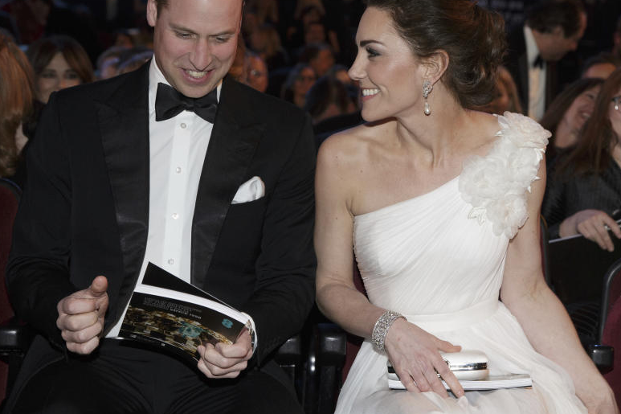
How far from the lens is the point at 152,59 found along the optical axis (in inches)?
116

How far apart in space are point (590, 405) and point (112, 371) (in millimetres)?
1478

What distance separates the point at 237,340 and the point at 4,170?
2.09m

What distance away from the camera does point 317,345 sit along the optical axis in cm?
281

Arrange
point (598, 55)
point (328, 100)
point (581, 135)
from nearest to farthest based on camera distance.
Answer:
point (581, 135) < point (328, 100) < point (598, 55)

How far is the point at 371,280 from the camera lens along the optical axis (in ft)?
9.65

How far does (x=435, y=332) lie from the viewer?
2.82m

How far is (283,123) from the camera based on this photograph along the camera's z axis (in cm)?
291

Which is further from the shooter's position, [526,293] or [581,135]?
[581,135]

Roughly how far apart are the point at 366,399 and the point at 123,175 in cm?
102

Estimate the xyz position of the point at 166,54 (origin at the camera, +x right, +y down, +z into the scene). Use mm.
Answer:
(-449, -477, 2716)

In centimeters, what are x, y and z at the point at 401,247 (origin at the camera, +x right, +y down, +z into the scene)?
(30, 13, 283)

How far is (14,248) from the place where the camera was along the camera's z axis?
276cm

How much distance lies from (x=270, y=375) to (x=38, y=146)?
103cm

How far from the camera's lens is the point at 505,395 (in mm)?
2499

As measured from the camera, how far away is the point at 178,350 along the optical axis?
2255 mm

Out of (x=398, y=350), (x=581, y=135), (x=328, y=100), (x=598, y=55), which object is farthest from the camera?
(x=598, y=55)

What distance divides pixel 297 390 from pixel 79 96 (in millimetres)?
1277

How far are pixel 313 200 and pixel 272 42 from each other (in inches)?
286

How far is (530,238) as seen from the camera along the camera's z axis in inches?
114

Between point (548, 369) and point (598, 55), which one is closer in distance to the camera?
point (548, 369)

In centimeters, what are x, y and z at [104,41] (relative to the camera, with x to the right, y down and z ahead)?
(-239, -192, 1010)

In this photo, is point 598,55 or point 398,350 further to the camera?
point 598,55
